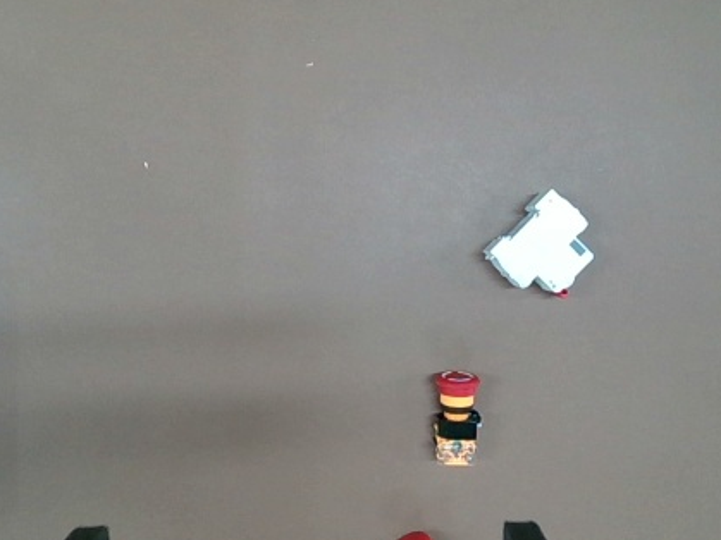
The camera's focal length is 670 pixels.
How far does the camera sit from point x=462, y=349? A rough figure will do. Roughly 0.59 m
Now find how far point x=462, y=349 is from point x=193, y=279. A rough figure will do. Roughly 0.25 m
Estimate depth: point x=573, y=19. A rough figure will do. Roughly 0.58 m
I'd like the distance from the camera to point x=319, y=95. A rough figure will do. Roughly 0.58 m
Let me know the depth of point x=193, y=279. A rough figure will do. Roughly 0.59 m
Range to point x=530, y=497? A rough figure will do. Roughly 0.60 m
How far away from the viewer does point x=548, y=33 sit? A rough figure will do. Roughly 0.58 m
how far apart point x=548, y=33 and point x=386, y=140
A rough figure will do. Roughly 0.17 m
